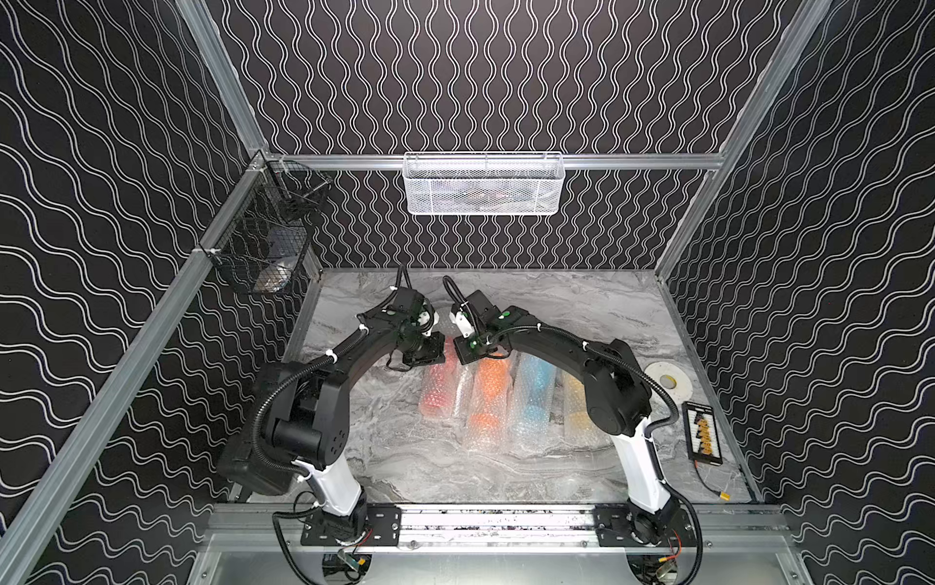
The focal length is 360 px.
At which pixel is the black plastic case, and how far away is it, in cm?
(253, 463), 66.7 cm
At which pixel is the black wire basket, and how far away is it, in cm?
(259, 242), 95.4 cm
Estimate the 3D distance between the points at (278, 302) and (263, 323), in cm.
9.7
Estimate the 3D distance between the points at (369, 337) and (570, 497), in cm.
56.9
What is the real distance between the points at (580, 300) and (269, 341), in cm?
92.1
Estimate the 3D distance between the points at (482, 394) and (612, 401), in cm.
37.0
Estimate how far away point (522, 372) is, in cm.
91.4
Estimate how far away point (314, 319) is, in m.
1.106
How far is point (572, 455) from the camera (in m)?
0.858
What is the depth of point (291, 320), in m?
1.128
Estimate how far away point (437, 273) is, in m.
1.238
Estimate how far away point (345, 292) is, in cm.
116.6
